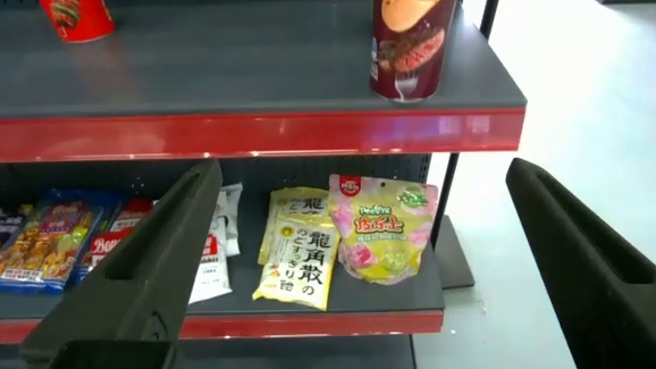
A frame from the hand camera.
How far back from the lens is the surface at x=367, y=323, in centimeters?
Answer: The image puts the surface at x=367, y=323 at a depth of 65.8 centimeters.
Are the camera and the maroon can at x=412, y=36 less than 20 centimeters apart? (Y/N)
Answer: N
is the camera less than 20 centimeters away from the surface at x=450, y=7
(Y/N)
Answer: N
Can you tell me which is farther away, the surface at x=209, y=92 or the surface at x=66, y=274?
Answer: Of the surface at x=209, y=92 and the surface at x=66, y=274, the camera is farther from the surface at x=66, y=274.
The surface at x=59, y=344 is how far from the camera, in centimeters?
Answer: The surface at x=59, y=344 has a depth from the camera of 6.3 centimeters.
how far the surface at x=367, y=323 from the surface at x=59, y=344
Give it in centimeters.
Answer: The real-world distance between the surface at x=367, y=323 and the surface at x=59, y=344 is approximately 64.5 centimeters.
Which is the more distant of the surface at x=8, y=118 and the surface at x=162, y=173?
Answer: As for the surface at x=8, y=118 and the surface at x=162, y=173, the farther away is the surface at x=162, y=173.
